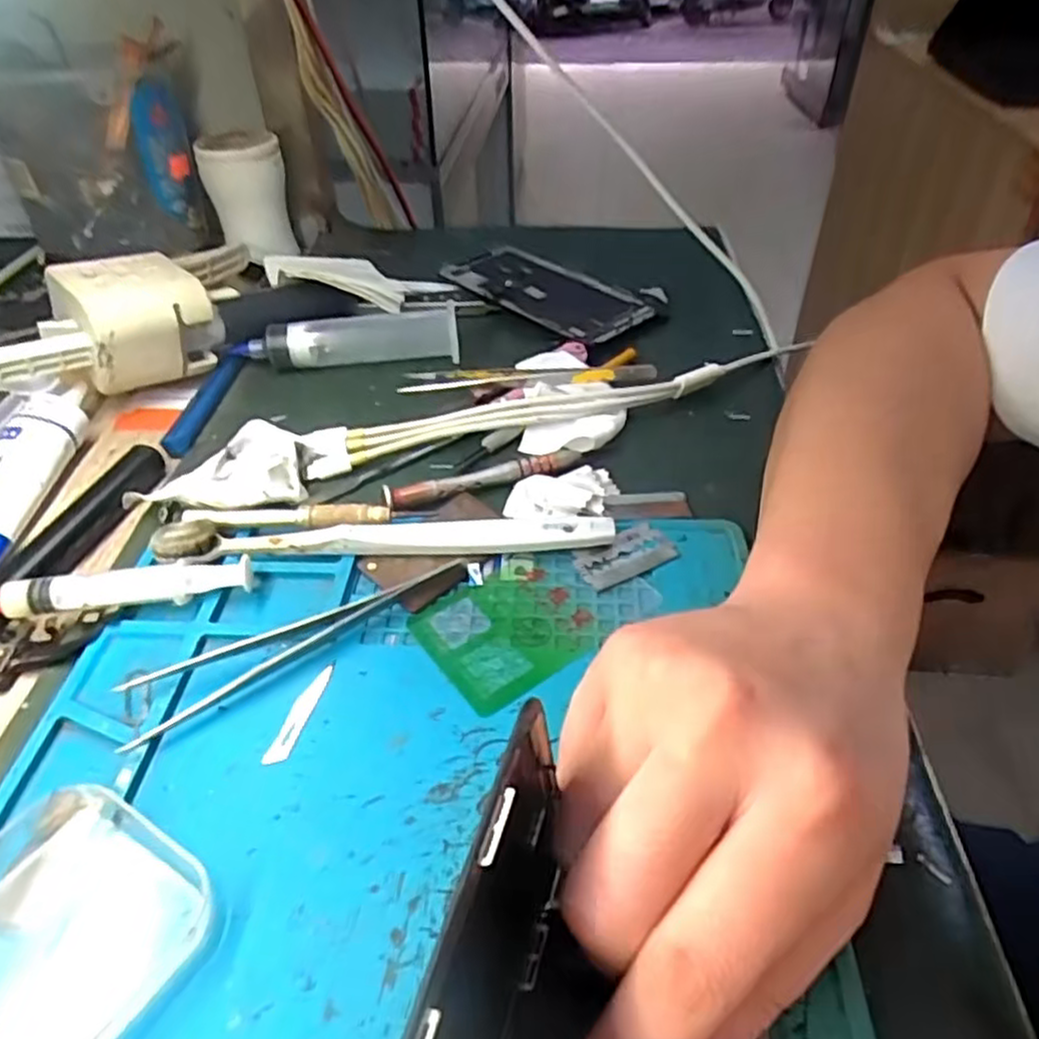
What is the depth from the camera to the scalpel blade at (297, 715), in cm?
24.9
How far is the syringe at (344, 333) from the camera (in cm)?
42.2
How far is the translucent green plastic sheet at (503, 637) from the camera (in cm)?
27.3
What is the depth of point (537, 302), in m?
0.463
